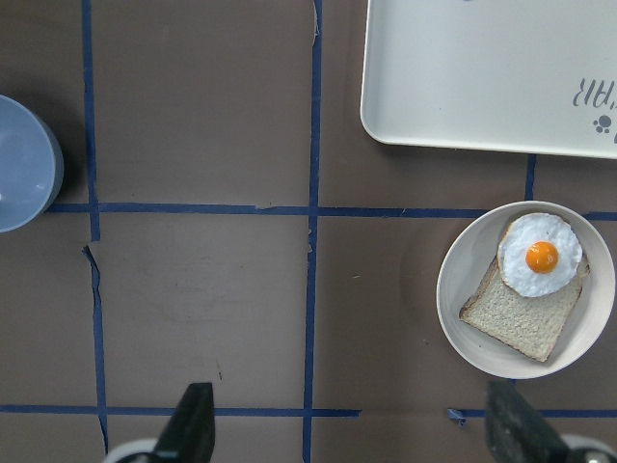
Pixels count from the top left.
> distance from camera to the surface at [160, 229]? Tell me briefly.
Along the camera's viewing axis, the surface at [160, 229] is 49.3 centimetres out.
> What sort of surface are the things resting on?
They are on a flat brownish-grey surface marked with a grid of blue tape lines.
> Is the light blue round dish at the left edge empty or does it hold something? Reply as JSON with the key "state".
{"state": "empty"}
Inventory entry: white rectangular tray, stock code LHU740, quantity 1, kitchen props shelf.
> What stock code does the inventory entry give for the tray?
LHU740
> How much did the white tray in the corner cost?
I can't tell the tray's price from a photo.
